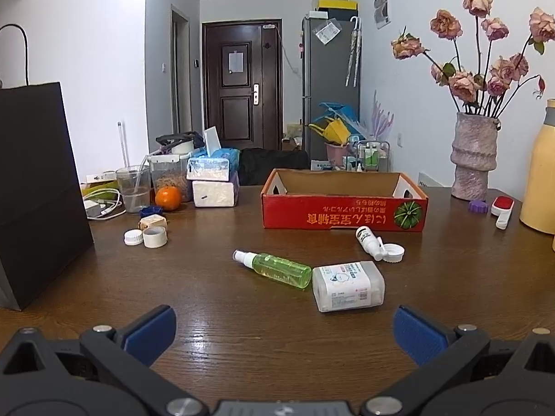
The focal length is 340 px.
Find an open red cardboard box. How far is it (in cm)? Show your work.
Position in the image: (345, 212)
Opposite edges: (260, 198), (429, 202)
Span in pixels = √((429 − 260)² + (202 − 198)²) = 169 px
Physical span ≈ 33.5 cm
Depth = focal length × physical span / span in pixels = 340 × 33.5 / 169 = 67.4 cm
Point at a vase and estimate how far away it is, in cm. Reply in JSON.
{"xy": [473, 157], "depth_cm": 81.3}
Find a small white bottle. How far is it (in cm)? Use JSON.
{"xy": [368, 241], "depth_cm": 57.3}
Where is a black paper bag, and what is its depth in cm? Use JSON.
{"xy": [23, 198], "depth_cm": 41.3}
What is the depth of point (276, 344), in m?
0.373
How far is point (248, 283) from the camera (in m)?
0.497
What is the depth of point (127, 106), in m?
2.747
